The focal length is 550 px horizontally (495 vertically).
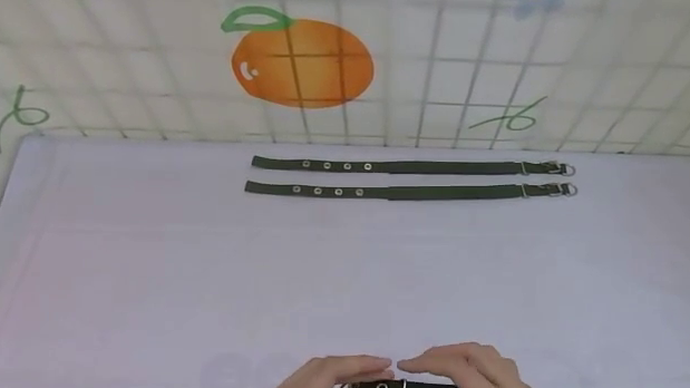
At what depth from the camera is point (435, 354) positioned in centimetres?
43.9

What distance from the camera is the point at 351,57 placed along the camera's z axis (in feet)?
2.003

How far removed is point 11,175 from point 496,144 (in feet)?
2.146

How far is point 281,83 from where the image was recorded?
0.661 m

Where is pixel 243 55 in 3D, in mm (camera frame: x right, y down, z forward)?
(-108, -166, 610)

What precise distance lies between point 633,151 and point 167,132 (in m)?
0.646

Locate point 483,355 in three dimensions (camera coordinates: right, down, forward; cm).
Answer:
(11.1, 14.2, 43.3)

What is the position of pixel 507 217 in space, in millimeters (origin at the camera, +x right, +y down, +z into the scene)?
(209, 33, 693)

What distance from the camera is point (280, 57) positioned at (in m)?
0.614

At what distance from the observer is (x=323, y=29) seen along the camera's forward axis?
0.571 meters

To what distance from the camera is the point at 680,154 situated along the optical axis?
2.456 feet

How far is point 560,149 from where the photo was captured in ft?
2.463

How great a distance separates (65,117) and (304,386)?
22.23 inches

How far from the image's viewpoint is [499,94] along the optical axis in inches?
25.41

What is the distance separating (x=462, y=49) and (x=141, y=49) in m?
0.348

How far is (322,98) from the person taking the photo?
2.240ft
